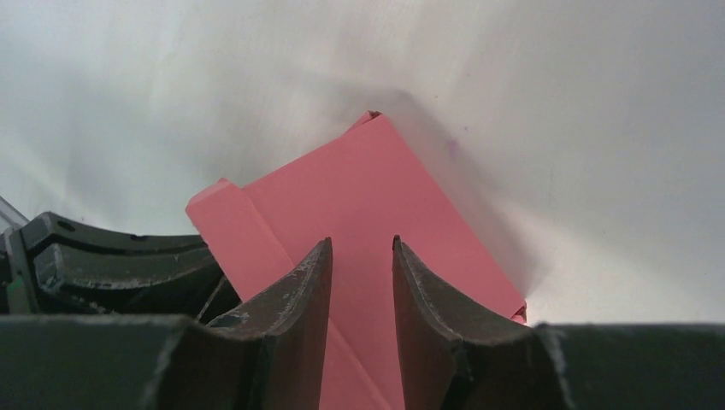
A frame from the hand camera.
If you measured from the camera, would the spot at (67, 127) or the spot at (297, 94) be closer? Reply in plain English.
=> That would be the spot at (297, 94).
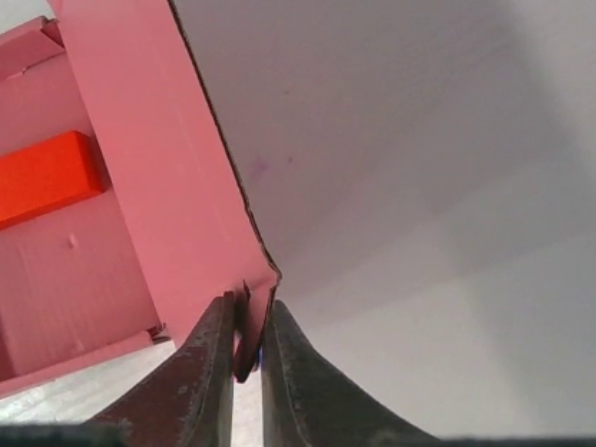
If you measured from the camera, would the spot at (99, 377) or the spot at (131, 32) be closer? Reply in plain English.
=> That would be the spot at (131, 32).
